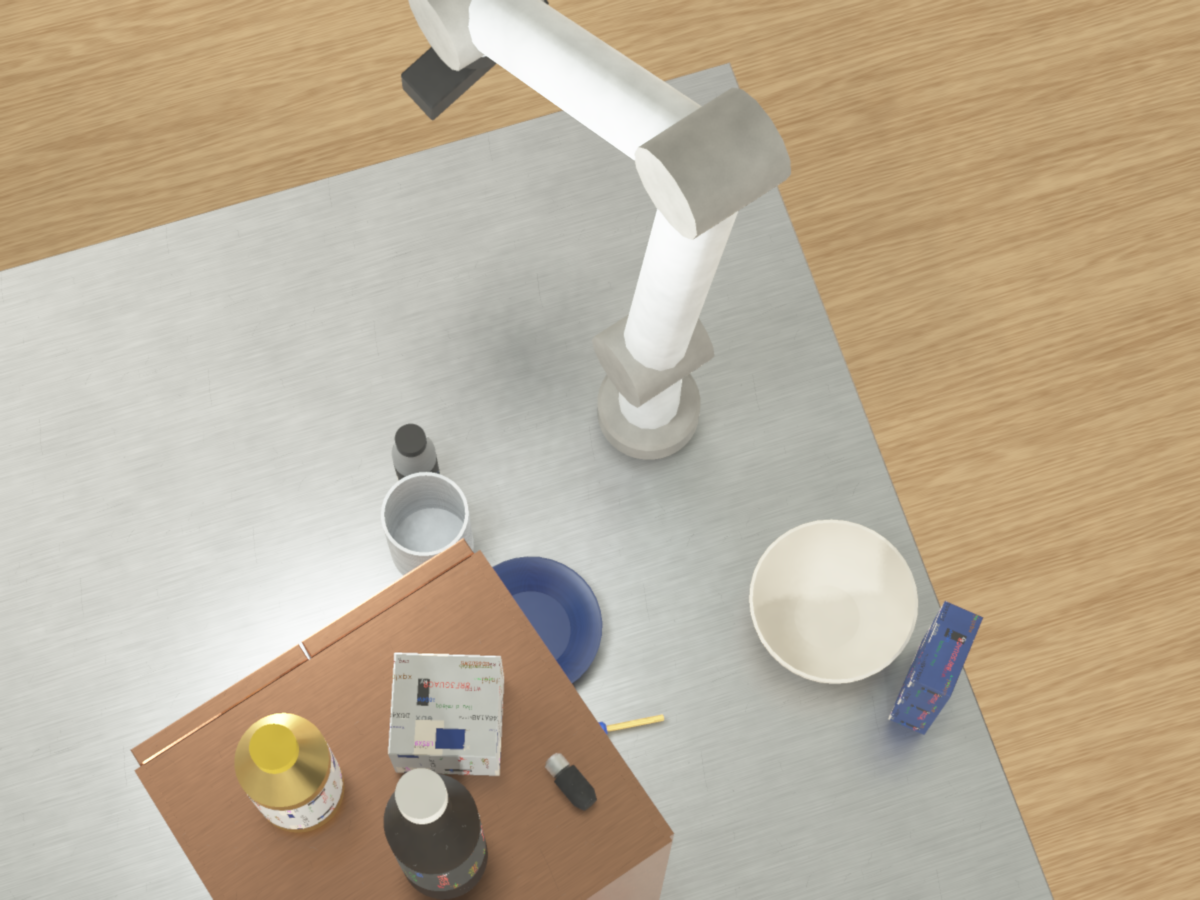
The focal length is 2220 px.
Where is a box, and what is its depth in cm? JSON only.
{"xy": [936, 668], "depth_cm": 201.6}
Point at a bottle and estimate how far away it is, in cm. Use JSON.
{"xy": [436, 834], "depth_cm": 135.1}
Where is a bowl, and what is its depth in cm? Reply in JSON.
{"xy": [833, 601], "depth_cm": 220.5}
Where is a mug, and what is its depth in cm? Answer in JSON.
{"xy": [424, 519], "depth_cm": 223.0}
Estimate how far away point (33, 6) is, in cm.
346.3
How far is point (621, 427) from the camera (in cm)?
223.1
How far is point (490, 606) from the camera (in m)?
1.581
